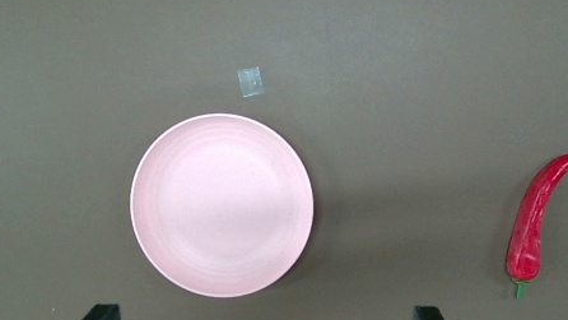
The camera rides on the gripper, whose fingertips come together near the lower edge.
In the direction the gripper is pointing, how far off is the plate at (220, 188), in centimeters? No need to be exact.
Roughly 38 centimeters ahead of the tips.
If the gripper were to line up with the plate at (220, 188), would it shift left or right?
Easy: left.
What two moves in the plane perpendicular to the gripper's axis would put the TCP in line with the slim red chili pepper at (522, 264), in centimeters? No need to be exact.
It's 24 centimeters to the right and 11 centimeters down.
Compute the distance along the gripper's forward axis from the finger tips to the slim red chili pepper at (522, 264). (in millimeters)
Roughly 338 millimeters ahead of the tips.
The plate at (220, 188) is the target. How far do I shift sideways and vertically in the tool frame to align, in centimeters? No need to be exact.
The in-plane displacement from the gripper axis to the plate at (220, 188) amounts to 8 centimeters to the left and 3 centimeters down.
